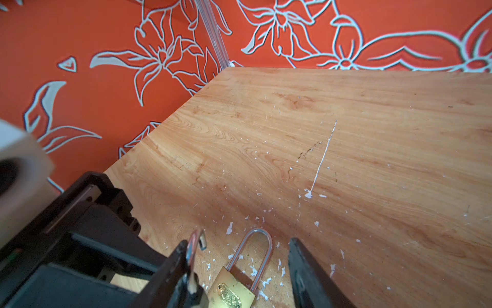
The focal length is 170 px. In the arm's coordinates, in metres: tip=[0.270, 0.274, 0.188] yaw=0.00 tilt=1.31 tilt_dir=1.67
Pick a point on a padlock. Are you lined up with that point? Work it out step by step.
Padlock: pixel (229, 294)
Going straight down, the gripper lands at: (289, 300)
Gap right in the picture ~ -0.070 m
Gap up in the picture ~ 0.007 m
Picture right, in the arm's axes = (cos(yaw), sin(yaw)) = (cos(0.00), sin(0.00)) = (1.000, 0.000)
Picture up, in the arm's axes = (-sin(yaw), cos(yaw)) = (0.000, 1.000)
Move = gap right * picture right + gap up * picture up = -0.070 * (1.000, 0.000) + 0.007 * (0.000, 1.000) = (-0.070, 0.007) m
Target = tip + move = (0.270, 0.274) + (-0.070, 0.007) = (0.200, 0.281) m
Distance to move = sqrt((-0.070)**2 + 0.007**2) = 0.070 m
Lined up (within 0.02 m)? 0.070 >= 0.02, so no
